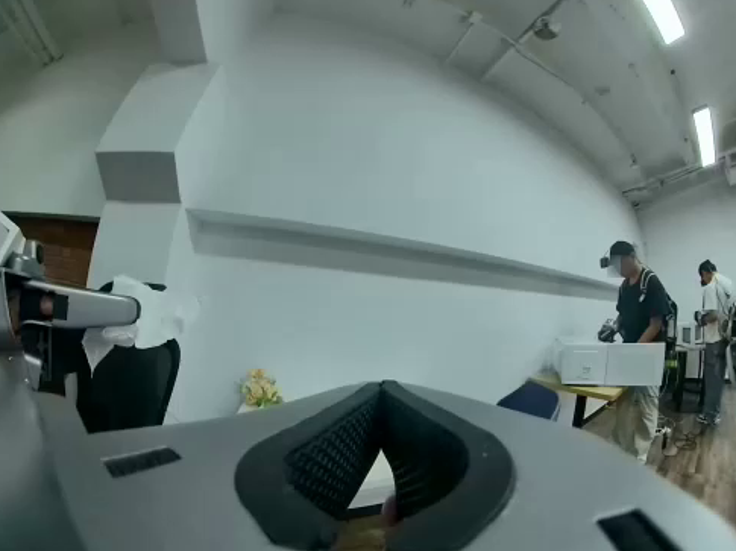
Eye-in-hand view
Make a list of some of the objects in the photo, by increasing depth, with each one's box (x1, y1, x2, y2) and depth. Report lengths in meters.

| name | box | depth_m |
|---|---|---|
| yellow flower bouquet | [241, 369, 284, 408] | 0.700 |
| black chair | [498, 381, 560, 420] | 0.875 |

